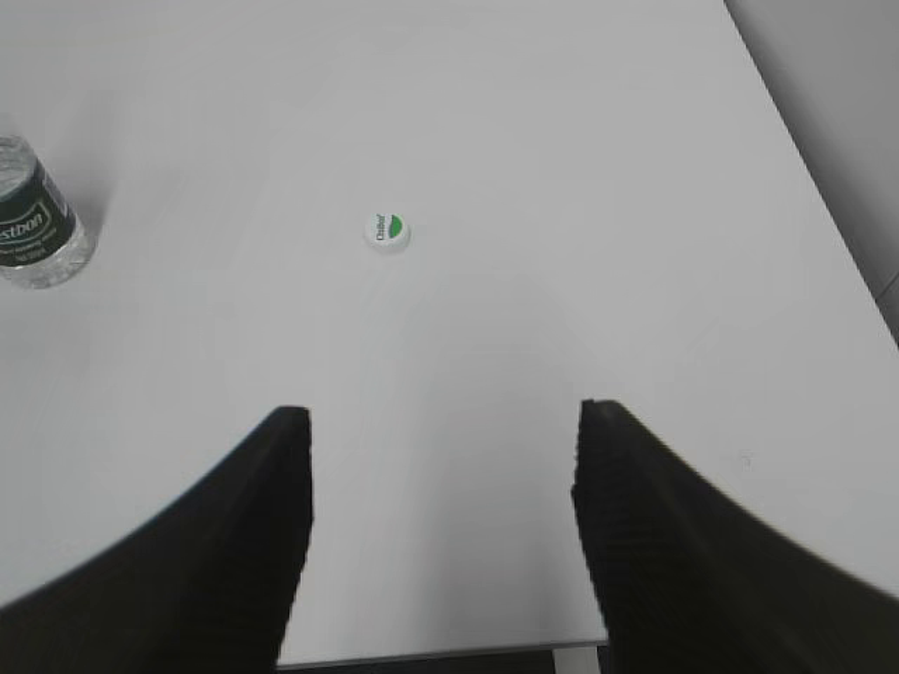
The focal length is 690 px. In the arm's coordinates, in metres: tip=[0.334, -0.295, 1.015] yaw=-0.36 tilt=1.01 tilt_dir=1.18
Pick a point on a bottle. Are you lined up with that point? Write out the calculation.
Bottle: pixel (45, 242)
Where the gripper would land if it went straight down: (414, 655)
Error right in the picture ≈ -0.229 m
Error up in the picture ≈ 0.232 m
Picture right, in the arm's axes = (cos(yaw), sin(yaw)) = (cos(-0.36), sin(-0.36)) = (0.936, -0.352)
Picture up, in the arm's axes = (-sin(yaw), cos(yaw)) = (0.352, 0.936)
Move = error right · picture right + error up · picture up = -0.229 · (0.936, -0.352) + 0.232 · (0.352, 0.936) = (-0.133, 0.298) m
Goal = tip + move = (0.334, -0.295) + (-0.133, 0.298) = (0.201, 0.003) m
Length of the move = √((-0.133)² + 0.298²) = 0.326 m
Lined up (within 0.02 m)? 0.326 ≥ 0.02, so no
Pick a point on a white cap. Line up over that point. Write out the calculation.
White cap: pixel (388, 232)
Where the gripper would land if it went straight down: (414, 655)
Error right in the picture ≈ -0.021 m
Error up in the picture ≈ 0.260 m
Picture right, in the arm's axes = (cos(yaw), sin(yaw)) = (cos(-0.36), sin(-0.36)) = (0.936, -0.352)
Picture up, in the arm's axes = (-sin(yaw), cos(yaw)) = (0.352, 0.936)
Move = error right · picture right + error up · picture up = -0.021 · (0.936, -0.352) + 0.260 · (0.352, 0.936) = (0.072, 0.251) m
Goal = tip + move = (0.334, -0.295) + (0.072, 0.251) = (0.406, -0.044) m
Length of the move = √(0.072² + 0.251²) = 0.261 m
Lined up before moving (within 0.02 m)? 0.261 ≥ 0.02, so no
